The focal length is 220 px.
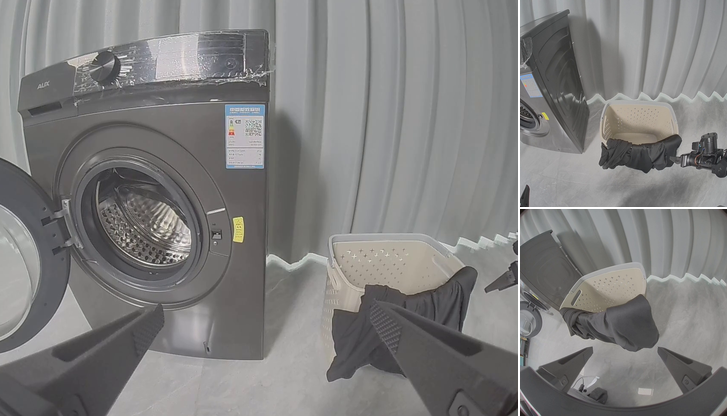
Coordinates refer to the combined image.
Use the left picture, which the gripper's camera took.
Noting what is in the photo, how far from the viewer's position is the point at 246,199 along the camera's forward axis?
410 mm

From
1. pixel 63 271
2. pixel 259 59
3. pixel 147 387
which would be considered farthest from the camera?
pixel 147 387

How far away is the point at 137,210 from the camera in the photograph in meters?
0.692

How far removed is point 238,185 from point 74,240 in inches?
17.92

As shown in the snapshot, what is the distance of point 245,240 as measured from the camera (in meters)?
0.443

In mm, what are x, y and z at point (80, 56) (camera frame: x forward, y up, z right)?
(307, 291, -357)

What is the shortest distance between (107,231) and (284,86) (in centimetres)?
82.0

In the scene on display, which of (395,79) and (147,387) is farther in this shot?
(395,79)

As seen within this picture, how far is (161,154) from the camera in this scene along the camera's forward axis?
1.269ft

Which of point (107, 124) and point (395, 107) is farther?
point (395, 107)

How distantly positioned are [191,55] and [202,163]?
0.609 feet

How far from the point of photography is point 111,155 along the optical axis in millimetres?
389

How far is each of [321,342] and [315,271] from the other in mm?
401

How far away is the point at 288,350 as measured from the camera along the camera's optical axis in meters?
0.664

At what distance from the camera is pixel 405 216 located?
102.2cm

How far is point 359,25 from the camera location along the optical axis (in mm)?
680

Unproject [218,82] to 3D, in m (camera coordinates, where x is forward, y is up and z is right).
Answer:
(0.324, 0.202, -0.066)
